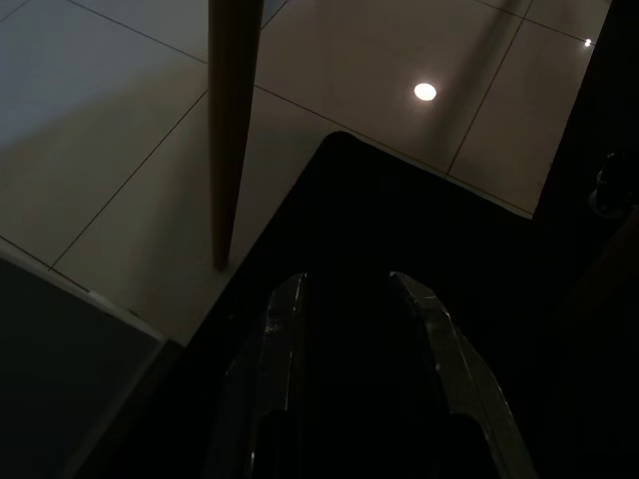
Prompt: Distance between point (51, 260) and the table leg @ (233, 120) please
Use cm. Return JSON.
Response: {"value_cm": 53.2}

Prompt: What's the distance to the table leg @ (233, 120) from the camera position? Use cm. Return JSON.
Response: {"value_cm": 42.5}

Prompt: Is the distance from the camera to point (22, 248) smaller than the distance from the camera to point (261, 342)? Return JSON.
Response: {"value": false}

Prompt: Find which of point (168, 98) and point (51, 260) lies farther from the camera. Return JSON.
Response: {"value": "point (168, 98)"}

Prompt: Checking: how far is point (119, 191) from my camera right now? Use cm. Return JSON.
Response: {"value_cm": 79.7}

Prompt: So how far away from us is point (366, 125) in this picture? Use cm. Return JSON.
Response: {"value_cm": 90.6}

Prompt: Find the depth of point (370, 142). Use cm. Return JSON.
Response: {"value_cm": 89.0}

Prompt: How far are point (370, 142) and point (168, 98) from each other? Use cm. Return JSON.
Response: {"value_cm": 46.0}

